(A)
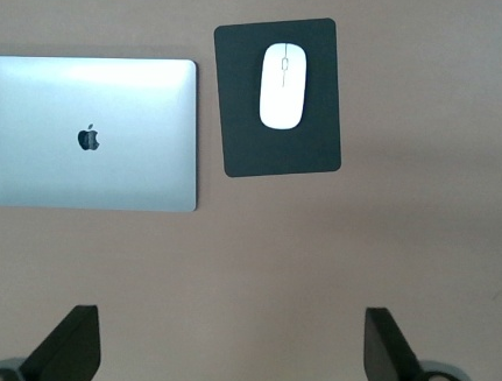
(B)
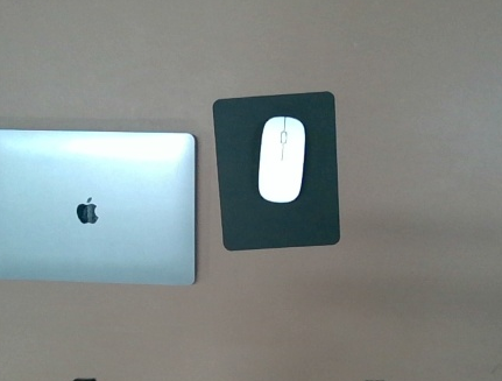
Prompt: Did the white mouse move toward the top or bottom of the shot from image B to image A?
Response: Top.

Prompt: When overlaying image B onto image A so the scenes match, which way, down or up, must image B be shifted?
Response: Up.

